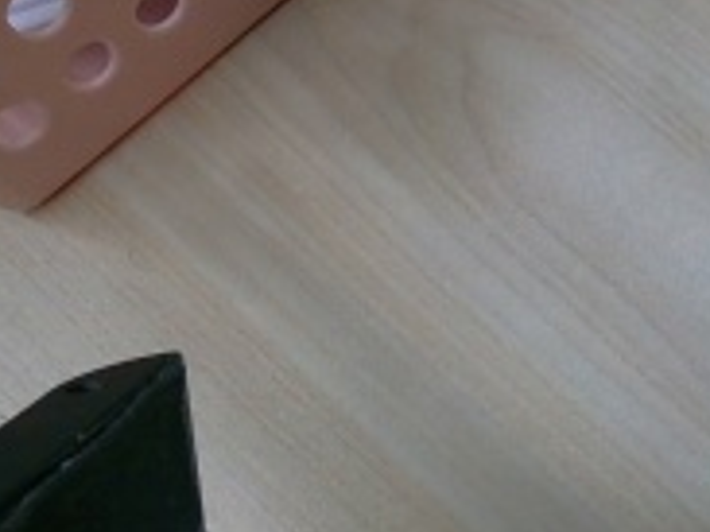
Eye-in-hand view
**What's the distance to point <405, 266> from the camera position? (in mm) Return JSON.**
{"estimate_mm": 154}

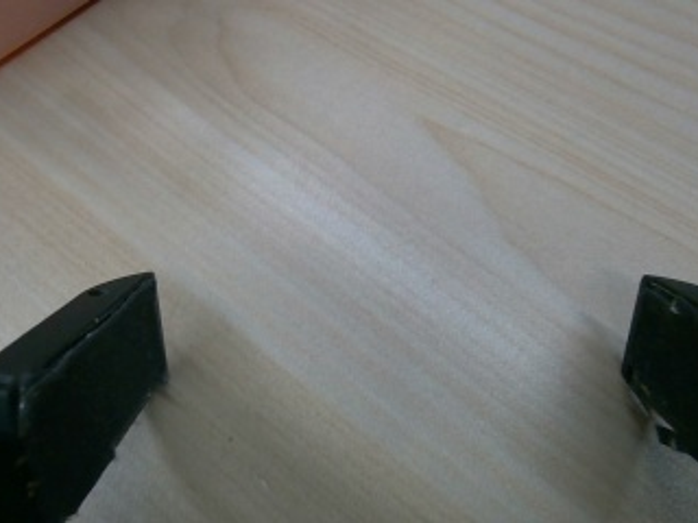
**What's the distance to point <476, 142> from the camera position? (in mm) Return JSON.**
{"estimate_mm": 118}

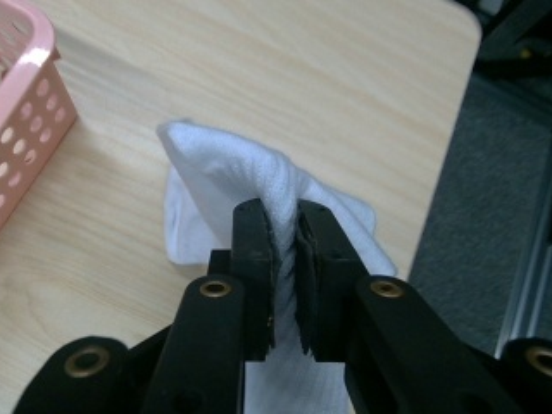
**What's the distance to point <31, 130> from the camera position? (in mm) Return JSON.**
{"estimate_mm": 188}

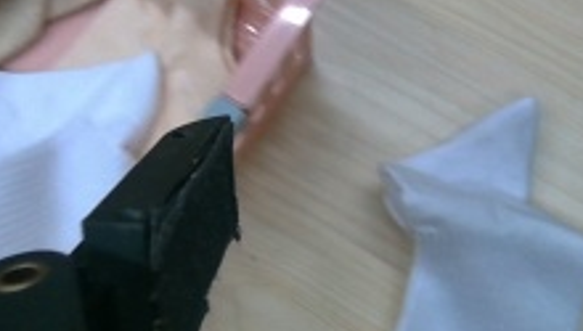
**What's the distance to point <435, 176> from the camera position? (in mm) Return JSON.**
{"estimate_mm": 230}

